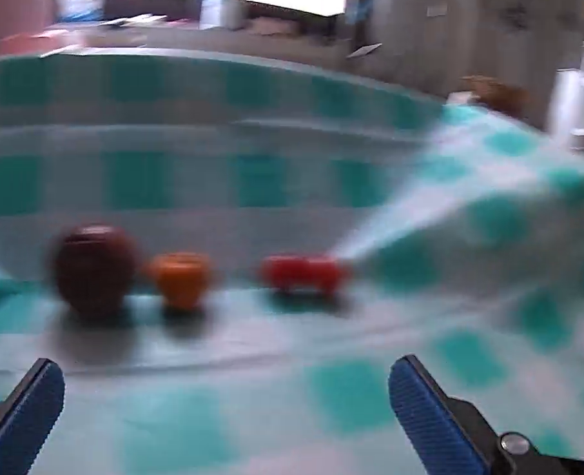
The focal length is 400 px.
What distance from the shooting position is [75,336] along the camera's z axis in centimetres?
22.8

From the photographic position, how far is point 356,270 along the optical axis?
359 millimetres

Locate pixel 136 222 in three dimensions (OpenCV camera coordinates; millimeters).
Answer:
(-127, -13, 308)

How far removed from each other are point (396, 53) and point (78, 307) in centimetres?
118.0

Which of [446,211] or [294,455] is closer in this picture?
[294,455]

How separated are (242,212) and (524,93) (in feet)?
3.549

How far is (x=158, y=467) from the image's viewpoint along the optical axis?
0.163m

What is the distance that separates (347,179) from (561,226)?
24.5 cm

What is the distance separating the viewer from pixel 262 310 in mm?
298

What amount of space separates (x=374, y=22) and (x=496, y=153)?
90.1 cm

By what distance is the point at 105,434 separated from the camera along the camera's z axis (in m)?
0.172

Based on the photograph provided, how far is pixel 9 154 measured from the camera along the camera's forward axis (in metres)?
0.276

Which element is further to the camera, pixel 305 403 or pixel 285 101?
pixel 285 101

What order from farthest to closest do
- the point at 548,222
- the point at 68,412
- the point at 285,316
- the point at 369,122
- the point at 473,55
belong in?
the point at 473,55 → the point at 369,122 → the point at 548,222 → the point at 285,316 → the point at 68,412

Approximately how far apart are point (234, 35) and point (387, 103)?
0.640 m

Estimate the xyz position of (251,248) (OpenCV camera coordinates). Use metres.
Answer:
(-0.035, 0.009, 0.341)

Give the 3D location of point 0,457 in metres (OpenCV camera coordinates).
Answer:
(-0.060, 0.048, 0.058)

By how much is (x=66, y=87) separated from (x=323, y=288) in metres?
0.298

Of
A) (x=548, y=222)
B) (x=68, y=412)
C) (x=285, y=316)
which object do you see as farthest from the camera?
(x=548, y=222)

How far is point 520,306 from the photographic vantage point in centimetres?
33.7

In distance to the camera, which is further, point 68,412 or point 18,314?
point 18,314

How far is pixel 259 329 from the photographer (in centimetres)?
27.7

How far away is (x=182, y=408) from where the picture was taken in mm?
201
